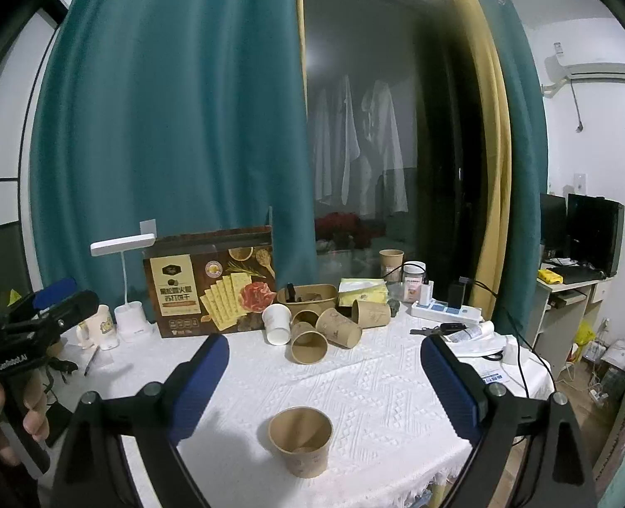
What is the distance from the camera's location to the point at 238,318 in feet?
2.008

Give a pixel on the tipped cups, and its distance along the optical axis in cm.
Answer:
[307,348], 50.7 cm

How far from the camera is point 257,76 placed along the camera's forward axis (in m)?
0.555

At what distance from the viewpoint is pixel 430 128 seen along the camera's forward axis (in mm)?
1113

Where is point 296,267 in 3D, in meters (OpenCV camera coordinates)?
(-0.045, 0.038, 0.727)

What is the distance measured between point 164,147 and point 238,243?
354 mm

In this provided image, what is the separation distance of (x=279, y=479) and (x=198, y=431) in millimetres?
155

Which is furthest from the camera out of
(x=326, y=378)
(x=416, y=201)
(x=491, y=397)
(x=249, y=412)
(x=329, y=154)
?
(x=416, y=201)

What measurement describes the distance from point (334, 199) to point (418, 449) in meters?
1.156

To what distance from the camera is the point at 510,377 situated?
0.335 m

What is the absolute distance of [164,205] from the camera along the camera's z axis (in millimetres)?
608

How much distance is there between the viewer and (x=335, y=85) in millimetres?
1078

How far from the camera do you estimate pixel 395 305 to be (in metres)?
0.660

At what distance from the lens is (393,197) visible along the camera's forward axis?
1423 millimetres

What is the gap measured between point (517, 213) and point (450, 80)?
71.2cm

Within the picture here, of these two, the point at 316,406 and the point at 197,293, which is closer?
the point at 316,406

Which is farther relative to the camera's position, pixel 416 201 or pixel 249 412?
pixel 416 201

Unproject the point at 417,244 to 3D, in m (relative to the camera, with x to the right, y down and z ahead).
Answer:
(0.573, -0.058, 1.313)
